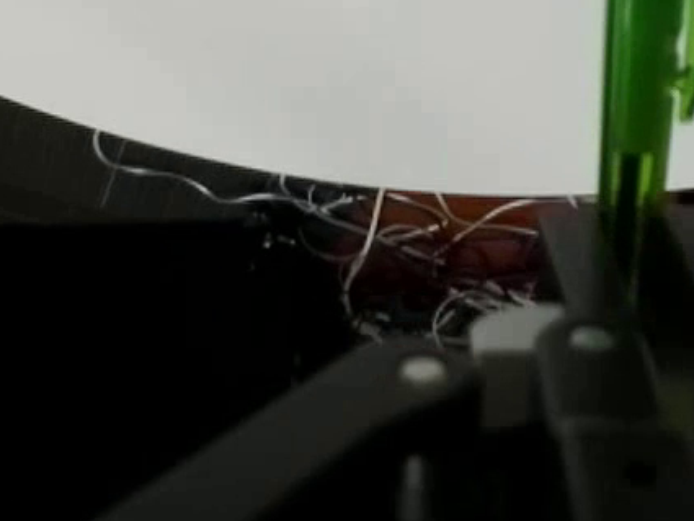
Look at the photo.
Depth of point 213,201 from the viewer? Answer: Point 213,201 sits about 1.719 m away.
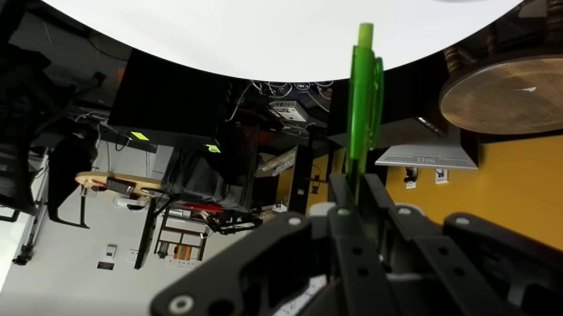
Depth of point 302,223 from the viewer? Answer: Point 302,223 sits about 0.119 m away.
